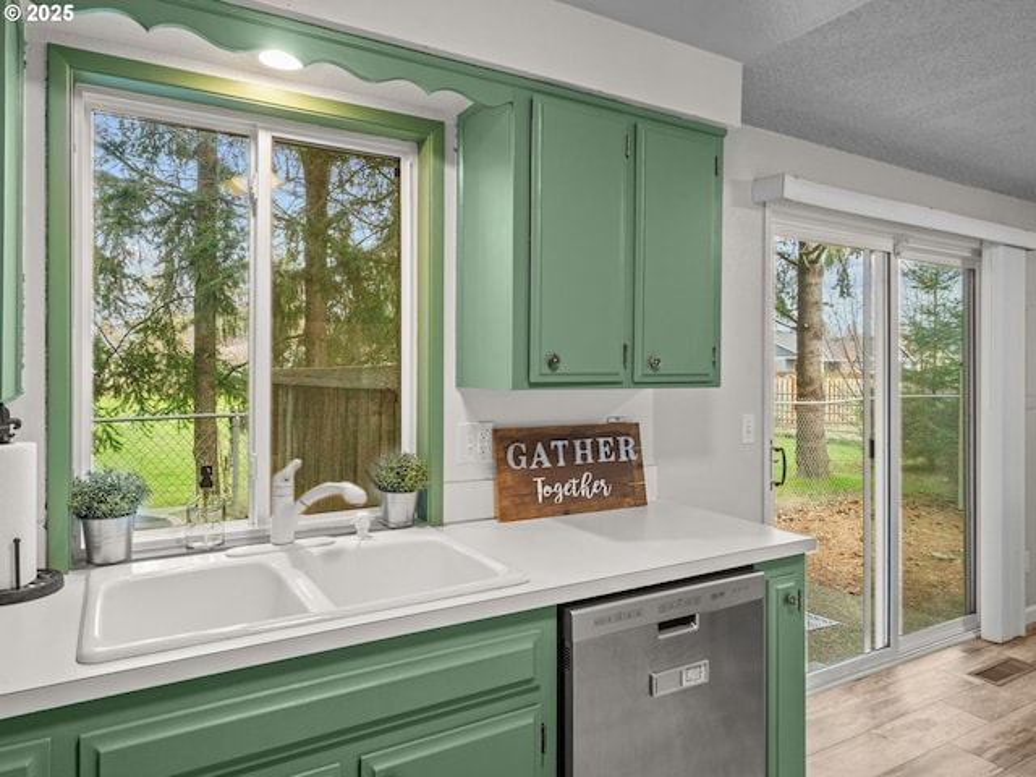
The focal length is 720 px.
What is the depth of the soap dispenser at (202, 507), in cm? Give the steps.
Opposite edges: (206, 464), (203, 550)
Actual size ≈ 23.3 cm
Size in the image = √((206 − 203)² + (550 − 464)²) = 86 px
Depth = focal length × actual size / size in the image = 720 × 23.3 / 86 = 195.1 cm
